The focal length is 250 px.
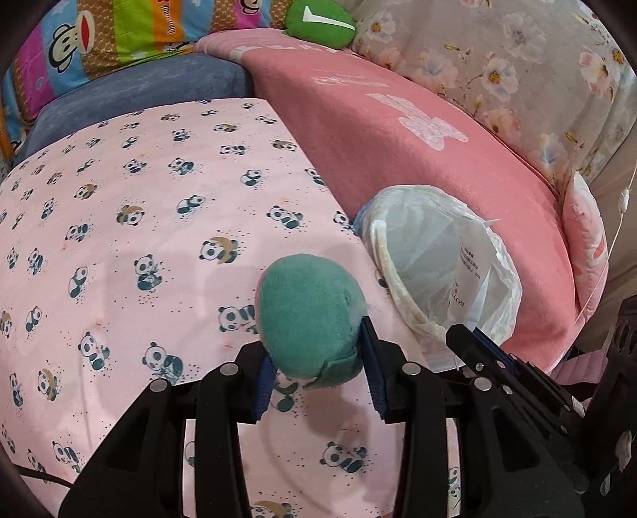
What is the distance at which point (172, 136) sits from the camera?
282mm

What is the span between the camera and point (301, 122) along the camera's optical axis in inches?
20.51

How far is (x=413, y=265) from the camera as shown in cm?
45.9

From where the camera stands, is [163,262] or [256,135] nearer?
[163,262]

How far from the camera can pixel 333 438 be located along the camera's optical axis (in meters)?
0.148

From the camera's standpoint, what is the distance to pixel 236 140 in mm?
308

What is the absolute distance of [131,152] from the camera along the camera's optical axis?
9.66 inches

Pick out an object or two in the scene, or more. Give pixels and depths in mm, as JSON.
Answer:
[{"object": "soft teal plush ball", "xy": [309, 315], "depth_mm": 92}, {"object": "pink panda-print sheet", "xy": [139, 223], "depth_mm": 199}]

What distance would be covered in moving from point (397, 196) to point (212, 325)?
0.866ft

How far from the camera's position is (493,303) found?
29.3 cm

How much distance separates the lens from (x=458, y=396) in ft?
0.212

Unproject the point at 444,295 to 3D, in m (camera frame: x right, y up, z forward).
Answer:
(0.231, -0.068, 0.409)

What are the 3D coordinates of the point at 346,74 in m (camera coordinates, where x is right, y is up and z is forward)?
(0.075, 0.508, 0.534)

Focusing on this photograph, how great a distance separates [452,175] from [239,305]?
38.4 centimetres

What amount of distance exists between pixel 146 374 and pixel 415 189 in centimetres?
37.3

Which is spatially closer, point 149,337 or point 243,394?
point 243,394

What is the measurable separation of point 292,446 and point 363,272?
17.0 cm

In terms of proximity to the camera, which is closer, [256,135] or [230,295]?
[230,295]
